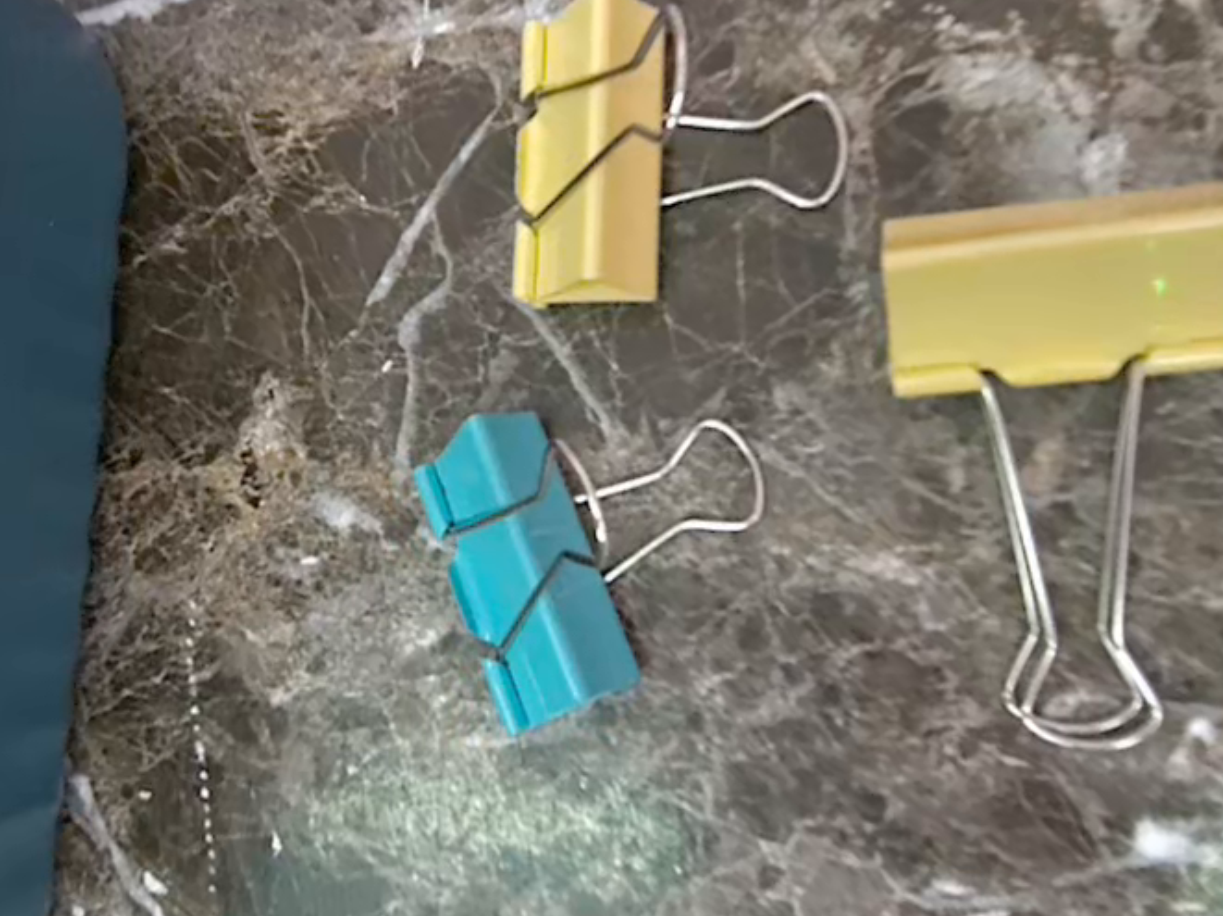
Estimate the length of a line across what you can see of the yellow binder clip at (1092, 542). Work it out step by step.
Real size ≈ 8.0 cm
Edges: (1065, 203), (1110, 749)
Size in pixels = √((1110 − 1065)² + (749 − 203)²) = 548 px
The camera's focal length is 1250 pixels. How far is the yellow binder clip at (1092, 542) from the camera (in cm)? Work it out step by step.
Distance = focal length × real size / size in pixels = 1250 × 8.0 / 548 = 18.2 cm
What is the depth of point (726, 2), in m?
0.233
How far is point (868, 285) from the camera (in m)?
0.219
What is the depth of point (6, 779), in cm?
24.3
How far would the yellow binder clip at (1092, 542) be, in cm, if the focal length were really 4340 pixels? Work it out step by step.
Distance = focal length × real size / size in pixels = 4340 × 8.0 / 548 = 63.4 cm
